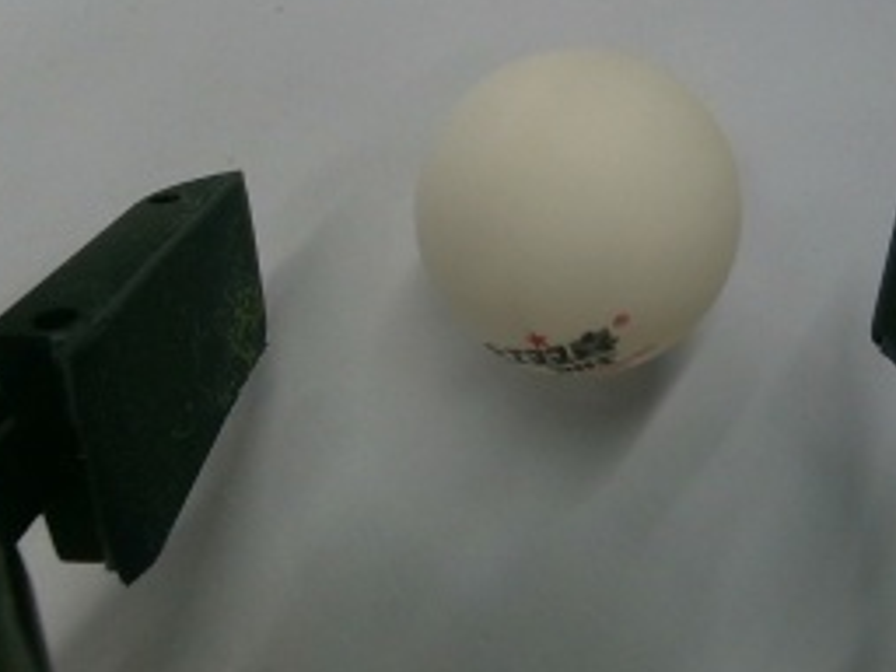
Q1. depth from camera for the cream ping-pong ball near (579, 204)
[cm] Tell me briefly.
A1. The range from the camera to the cream ping-pong ball near (579, 204) is 7.7 cm.

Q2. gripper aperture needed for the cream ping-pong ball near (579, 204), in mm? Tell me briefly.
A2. The cream ping-pong ball near (579, 204) measures 36 mm across.

